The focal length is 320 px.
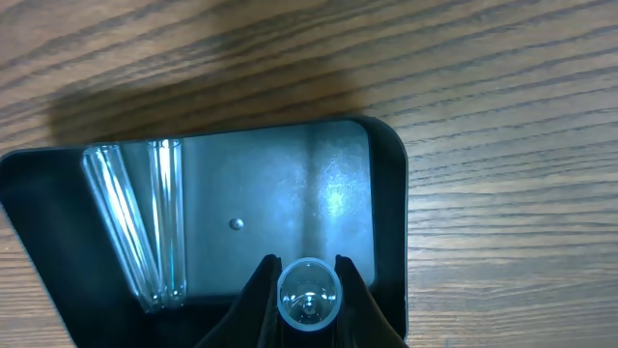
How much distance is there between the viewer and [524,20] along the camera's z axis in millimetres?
146

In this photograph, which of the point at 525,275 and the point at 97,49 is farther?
the point at 525,275

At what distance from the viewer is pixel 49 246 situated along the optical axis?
0.525 ft

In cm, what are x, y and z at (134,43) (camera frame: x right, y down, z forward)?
(-8.6, -6.7, 15.7)

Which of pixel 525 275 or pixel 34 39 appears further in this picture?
pixel 525 275

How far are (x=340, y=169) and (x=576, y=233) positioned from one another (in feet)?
0.47

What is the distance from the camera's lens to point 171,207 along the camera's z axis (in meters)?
0.19

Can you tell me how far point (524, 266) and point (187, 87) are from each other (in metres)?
0.22

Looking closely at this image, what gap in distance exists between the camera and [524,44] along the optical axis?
0.15 metres

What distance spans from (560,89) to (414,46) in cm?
7.6

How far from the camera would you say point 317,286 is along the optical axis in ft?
0.27

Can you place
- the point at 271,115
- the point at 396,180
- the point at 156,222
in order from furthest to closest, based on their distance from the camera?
the point at 156,222
the point at 271,115
the point at 396,180

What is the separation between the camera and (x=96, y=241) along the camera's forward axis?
184mm

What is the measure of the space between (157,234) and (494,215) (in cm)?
20.1

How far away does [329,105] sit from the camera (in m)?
0.16

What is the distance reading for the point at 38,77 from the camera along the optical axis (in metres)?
0.17

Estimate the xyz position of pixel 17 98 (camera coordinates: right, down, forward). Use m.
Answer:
(-0.158, -0.043, 0.172)

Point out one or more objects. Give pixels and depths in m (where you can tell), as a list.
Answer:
- test tube (309, 296)
- black tray (289, 184): 0.178 m
